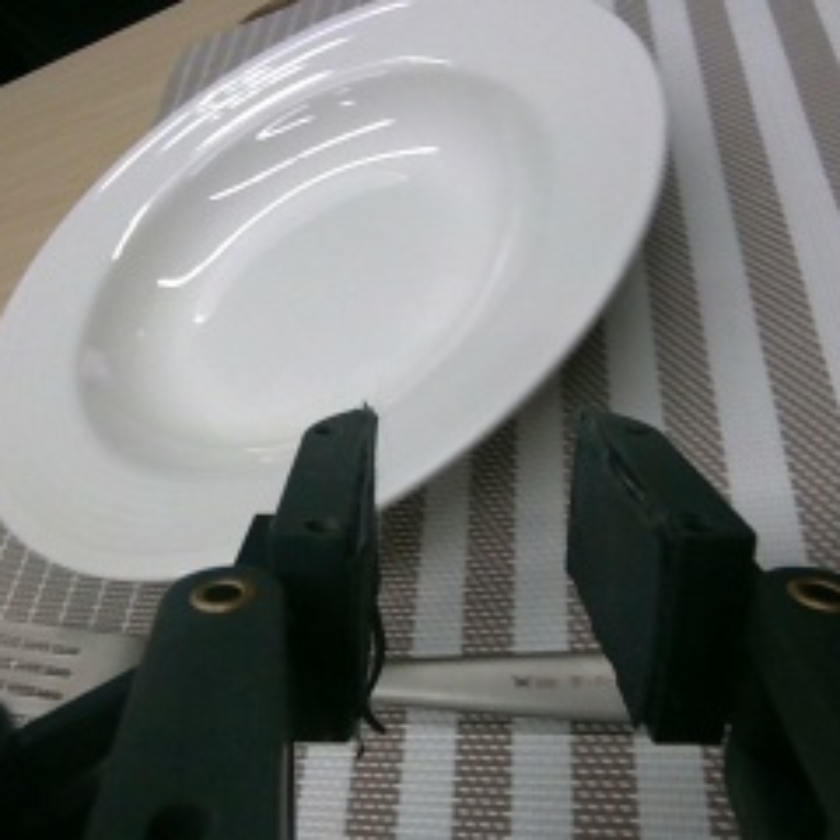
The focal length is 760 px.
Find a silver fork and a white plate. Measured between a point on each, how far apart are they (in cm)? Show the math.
Silver fork: pixel (26, 663), depth ≈ 20.8 cm
White plate: pixel (351, 243), depth ≈ 24.7 cm
Gap in the image plane ≈ 15.1 cm
Depth gap = 24.7 - 20.8 = 3.9 cm
Total distance = √(gap in the image plane² + depth gap²) = √(15.1² + 3.9²) = 15.6 cm
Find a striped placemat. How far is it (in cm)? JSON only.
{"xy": [820, 341], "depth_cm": 16.2}
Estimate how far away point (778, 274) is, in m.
0.18
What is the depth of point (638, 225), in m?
0.16
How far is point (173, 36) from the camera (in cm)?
44.9
